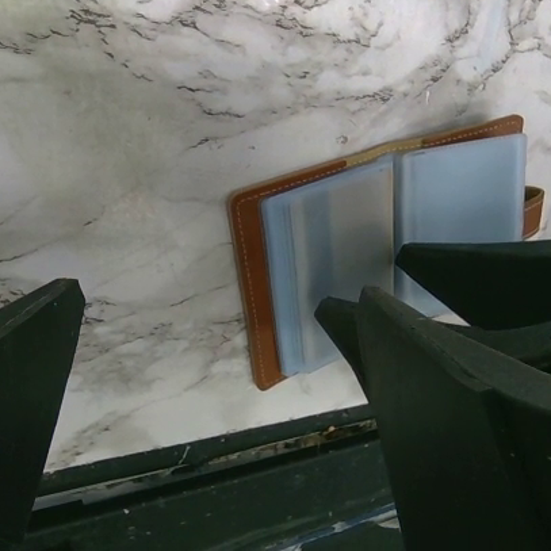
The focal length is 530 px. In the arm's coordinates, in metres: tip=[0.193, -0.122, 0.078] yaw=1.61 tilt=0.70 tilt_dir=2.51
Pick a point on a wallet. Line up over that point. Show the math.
Wallet: pixel (247, 202)
Going straight down, the gripper lands at: (139, 229)
Gap right in the picture ~ 0.043 m
Gap up in the picture ~ 0.006 m
Picture right, in the arm's axes = (cos(yaw), sin(yaw)) = (cos(1.61), sin(1.61)) = (-0.039, 0.999)
Picture up, in the arm's axes = (-sin(yaw), cos(yaw)) = (-0.999, -0.039)
Move = gap right * picture right + gap up * picture up = 0.043 * (-0.039, 0.999) + 0.006 * (-0.999, -0.039) = (-0.008, 0.043) m
Goal = tip + move = (0.193, -0.122) + (-0.008, 0.043) = (0.185, -0.079) m
Distance to move = sqrt((-0.008)**2 + 0.043**2) = 0.044 m
Lined up to begin with (within 0.02 m)? 0.044 >= 0.02, so no
